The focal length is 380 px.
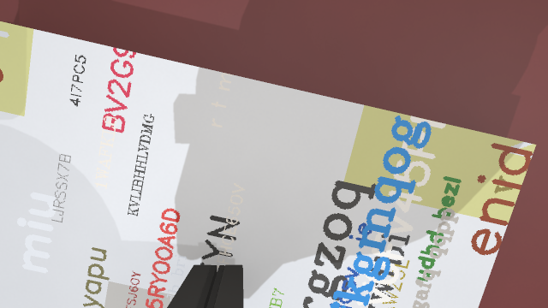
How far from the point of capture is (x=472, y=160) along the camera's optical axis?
0.112 m

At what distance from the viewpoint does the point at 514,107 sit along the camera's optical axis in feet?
0.446

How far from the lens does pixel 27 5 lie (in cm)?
13.1

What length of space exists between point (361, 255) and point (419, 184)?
0.028m

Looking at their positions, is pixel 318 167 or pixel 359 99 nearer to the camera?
pixel 318 167

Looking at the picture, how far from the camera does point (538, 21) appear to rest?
13.1cm

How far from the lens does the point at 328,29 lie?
0.432 ft

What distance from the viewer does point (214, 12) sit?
0.131 meters

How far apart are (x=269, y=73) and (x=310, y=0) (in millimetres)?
29

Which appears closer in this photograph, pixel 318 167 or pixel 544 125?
pixel 318 167

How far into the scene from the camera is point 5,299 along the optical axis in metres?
0.122

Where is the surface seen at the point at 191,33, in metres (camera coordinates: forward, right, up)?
(0.132, -0.029, 0.042)

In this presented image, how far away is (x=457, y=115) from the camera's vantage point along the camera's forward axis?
137 mm

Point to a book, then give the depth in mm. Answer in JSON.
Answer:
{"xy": [232, 187], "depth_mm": 114}

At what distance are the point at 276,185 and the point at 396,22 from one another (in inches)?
2.82

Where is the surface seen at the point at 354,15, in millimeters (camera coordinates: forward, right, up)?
(131, 28, 48)

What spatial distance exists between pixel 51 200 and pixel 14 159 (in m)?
0.016
